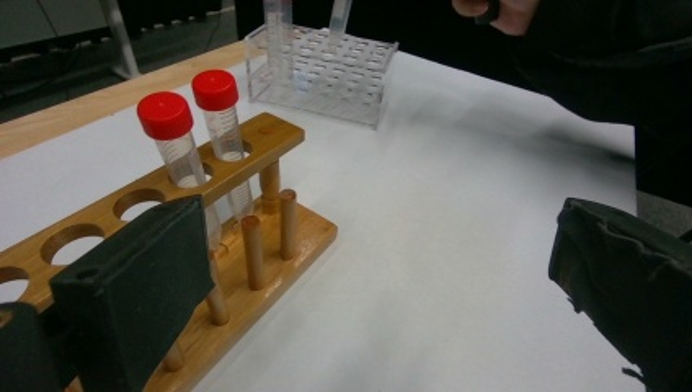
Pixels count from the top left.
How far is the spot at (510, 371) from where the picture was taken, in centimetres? roughly 21.2 cm
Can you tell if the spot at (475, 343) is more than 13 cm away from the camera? yep
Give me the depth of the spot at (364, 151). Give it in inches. roughly 14.5 in
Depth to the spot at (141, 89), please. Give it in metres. roughly 0.456 m
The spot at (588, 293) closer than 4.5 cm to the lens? nope
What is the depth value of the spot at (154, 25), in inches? roughly 82.8 in
